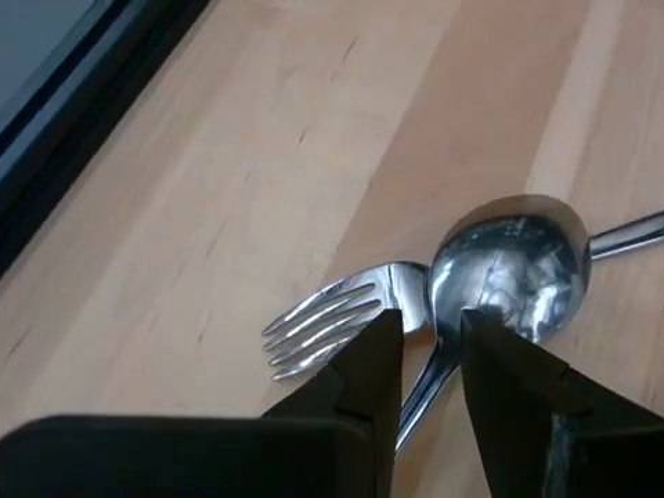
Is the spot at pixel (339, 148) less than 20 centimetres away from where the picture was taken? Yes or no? Yes.
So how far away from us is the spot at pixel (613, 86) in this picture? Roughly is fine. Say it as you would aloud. Fifteen centimetres.
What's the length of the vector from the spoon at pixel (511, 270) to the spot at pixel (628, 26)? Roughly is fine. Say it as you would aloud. Twelve centimetres.
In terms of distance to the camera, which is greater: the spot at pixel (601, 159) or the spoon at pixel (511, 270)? The spot at pixel (601, 159).
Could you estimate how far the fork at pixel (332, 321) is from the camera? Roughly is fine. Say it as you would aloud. Thirteen centimetres.
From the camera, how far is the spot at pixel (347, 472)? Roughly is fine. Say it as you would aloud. Four centimetres.
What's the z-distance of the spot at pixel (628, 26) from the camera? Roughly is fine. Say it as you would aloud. Sixteen centimetres.
